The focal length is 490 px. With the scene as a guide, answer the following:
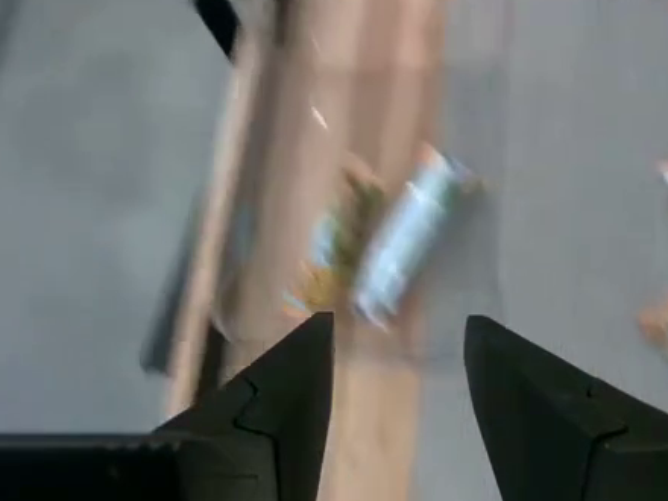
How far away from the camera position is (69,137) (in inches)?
60.07

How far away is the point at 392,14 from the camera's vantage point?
0.431m

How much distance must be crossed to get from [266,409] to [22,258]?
1.664 m

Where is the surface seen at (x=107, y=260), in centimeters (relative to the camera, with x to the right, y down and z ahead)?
(-63.2, 2.8, 140.9)

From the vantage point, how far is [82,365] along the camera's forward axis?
1356 mm

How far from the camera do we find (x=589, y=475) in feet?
0.191

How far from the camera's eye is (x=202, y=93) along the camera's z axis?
1463mm

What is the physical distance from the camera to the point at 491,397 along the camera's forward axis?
0.088 m

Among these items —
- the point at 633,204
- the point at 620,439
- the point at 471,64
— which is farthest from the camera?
the point at 471,64

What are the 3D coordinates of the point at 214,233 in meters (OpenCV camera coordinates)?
(-0.097, -0.014, 0.408)

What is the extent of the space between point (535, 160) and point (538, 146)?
12 mm

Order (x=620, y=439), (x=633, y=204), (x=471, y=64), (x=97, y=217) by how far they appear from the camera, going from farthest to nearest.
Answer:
(x=97, y=217) → (x=471, y=64) → (x=633, y=204) → (x=620, y=439)

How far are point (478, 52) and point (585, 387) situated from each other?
39.7 centimetres

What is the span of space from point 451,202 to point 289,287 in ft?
0.470

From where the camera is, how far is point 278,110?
0.434 meters

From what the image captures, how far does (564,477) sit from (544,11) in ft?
1.435

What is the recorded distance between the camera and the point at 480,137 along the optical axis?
0.393 metres

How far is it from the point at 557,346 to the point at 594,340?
26mm

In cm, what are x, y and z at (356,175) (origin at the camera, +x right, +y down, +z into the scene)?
(1.9, -6.2, 40.7)

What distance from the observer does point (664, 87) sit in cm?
37.1

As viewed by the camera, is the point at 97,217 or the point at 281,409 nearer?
the point at 281,409

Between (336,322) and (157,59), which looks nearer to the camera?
(336,322)

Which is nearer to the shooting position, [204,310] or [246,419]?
[246,419]
